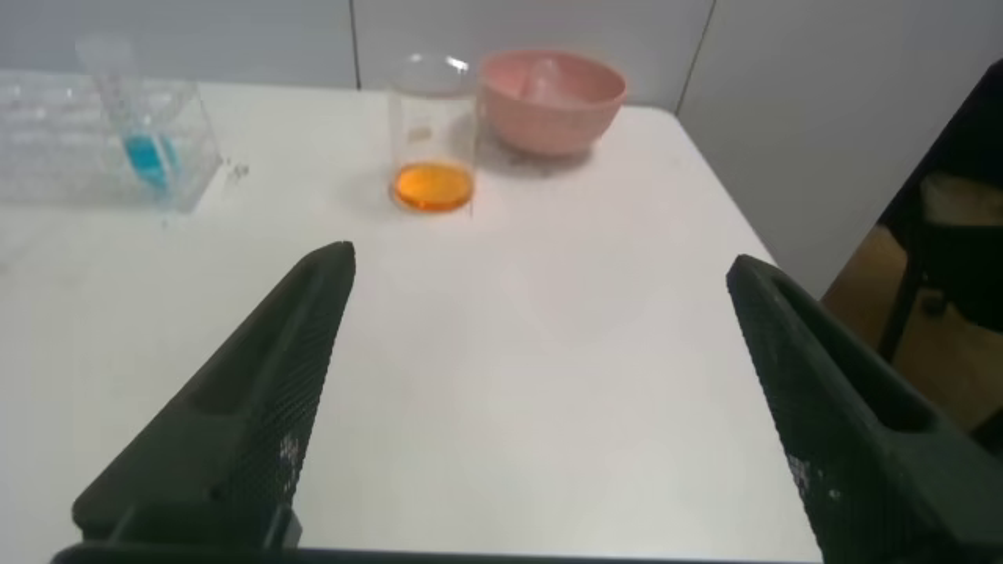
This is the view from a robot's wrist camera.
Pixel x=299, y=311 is 7.4 inches above the table.
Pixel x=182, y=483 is 7.6 inches above the table.
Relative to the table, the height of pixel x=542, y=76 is 1.9 inches.
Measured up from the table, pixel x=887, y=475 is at 7.7 inches.
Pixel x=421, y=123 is 3.2 inches above the table.
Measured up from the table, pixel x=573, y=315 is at 0.0 inches.
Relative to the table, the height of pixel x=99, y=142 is 1.7 inches.
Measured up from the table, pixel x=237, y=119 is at 0.0 inches.
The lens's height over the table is 10.2 inches.
